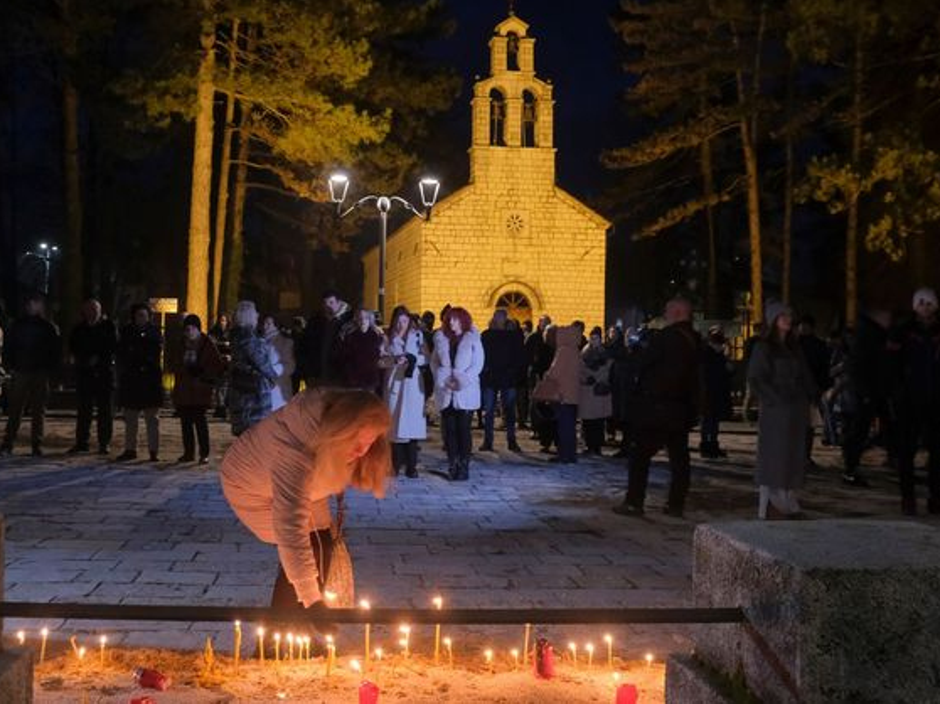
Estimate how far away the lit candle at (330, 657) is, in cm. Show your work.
Endpoints: (330, 634), (330, 675)
True size ≈ 16.8 cm
Size in the image = 675 - 634 = 41 px
Focal length ≈ 1040 px
Depth = focal length · true size / size in the image = 1040 · 16.8 / 41 = 426.1 cm
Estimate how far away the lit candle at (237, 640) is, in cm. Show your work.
Endpoints: (238, 619), (237, 665)
True size ≈ 19.2 cm
Size in the image = √((238 - 237)² + (665 - 619)²) = 46 px
Depth = focal length · true size / size in the image = 1040 · 19.2 / 46 = 434.1 cm
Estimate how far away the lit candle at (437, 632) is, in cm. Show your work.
Endpoints: (437, 596), (437, 660)
True size ≈ 29.6 cm
Size in the image = 660 - 596 = 64 px
Depth = focal length · true size / size in the image = 1040 · 29.6 / 64 = 481.0 cm
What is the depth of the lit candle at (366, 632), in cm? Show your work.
Endpoints: (366, 599), (366, 665)
True size ≈ 28.4 cm
Size in the image = 665 - 599 = 66 px
Depth = focal length · true size / size in the image = 1040 · 28.4 / 66 = 447.5 cm
